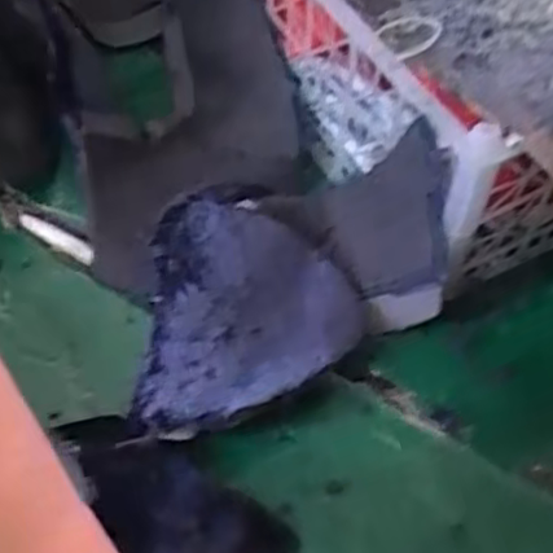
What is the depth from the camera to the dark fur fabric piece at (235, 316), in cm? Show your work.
Edges: (203, 195), (203, 432)
Real size across the line of sight ≈ 17.7 cm
Apparent size = 432 - 195 = 237 px
Focal length ≈ 830 px
Depth = focal length * real size / apparent size = 830 * 17.7 / 237 = 62.0 cm
